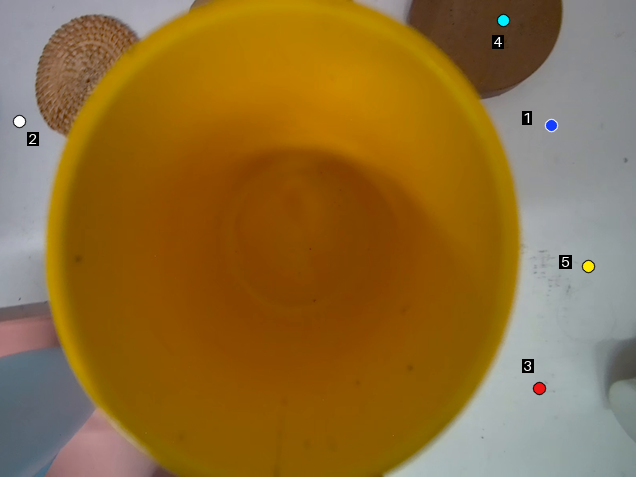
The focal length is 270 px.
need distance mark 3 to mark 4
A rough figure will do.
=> 26 centimeters.
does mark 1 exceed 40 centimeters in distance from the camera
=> No.
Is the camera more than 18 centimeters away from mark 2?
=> Yes.
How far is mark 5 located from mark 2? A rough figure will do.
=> 50 centimeters.
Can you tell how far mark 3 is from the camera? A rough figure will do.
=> 22 centimeters.
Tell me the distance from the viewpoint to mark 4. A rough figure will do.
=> 21 centimeters.
